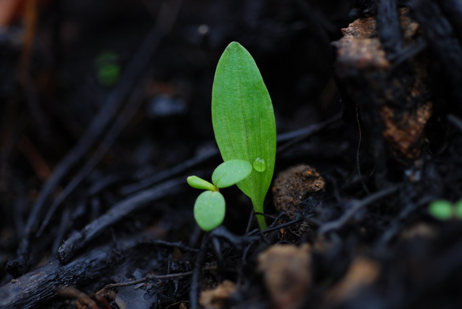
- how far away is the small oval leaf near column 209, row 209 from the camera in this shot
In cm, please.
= 9.3
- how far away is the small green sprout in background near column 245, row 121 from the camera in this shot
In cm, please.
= 11.1
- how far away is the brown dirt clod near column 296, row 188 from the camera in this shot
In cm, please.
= 11.2
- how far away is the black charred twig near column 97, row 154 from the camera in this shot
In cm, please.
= 15.2
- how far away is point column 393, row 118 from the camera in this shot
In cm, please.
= 9.3
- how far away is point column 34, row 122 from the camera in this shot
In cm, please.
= 16.8
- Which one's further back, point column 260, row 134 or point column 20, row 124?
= point column 20, row 124
